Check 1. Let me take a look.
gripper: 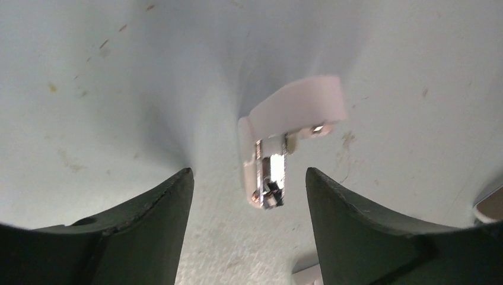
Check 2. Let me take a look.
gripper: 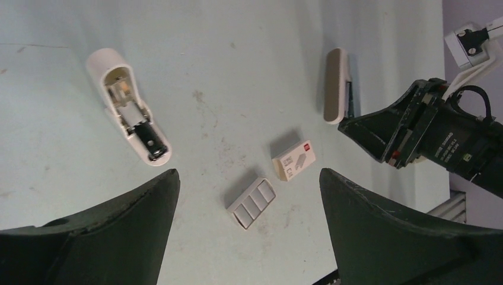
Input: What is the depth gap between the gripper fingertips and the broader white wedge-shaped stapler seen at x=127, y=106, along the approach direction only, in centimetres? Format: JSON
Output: {"estimate_cm": 7.1}
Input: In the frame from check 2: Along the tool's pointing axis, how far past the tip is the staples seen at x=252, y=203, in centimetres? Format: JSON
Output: {"estimate_cm": 4.6}
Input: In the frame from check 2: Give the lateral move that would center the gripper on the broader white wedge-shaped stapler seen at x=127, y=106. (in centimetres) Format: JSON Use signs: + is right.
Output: {"right_cm": -9.8}
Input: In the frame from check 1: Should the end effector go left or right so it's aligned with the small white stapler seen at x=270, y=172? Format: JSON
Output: {"estimate": "right"}
